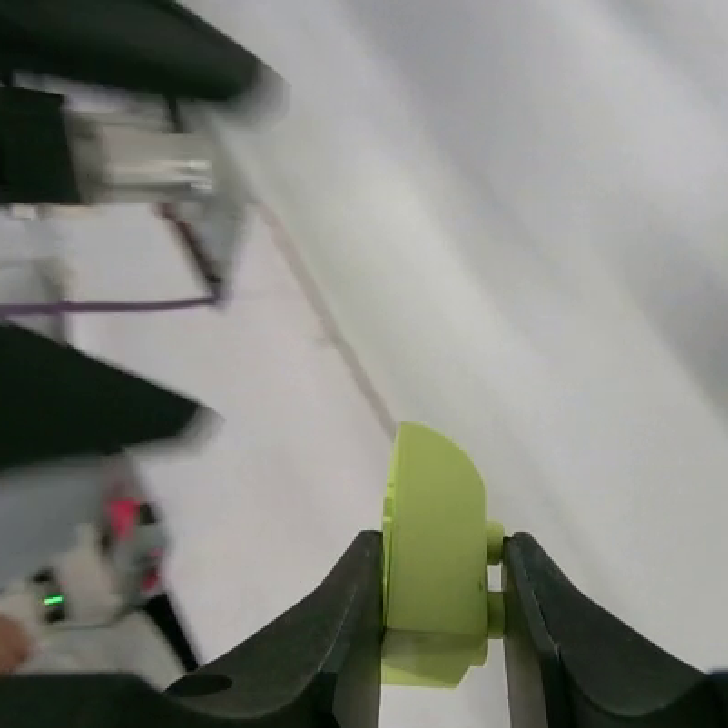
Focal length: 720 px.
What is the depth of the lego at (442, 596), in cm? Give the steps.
Real size ≈ 5.1 cm
Edge pixels: (441, 687), (444, 436)
Size in the image = √((444 − 441)² + (687 − 436)²) = 251 px
Depth = focal length × real size ÷ size in the image = 720 × 5.1 ÷ 251 = 14.6 cm
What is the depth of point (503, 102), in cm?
32.6
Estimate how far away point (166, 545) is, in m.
0.892
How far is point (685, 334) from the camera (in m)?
0.287
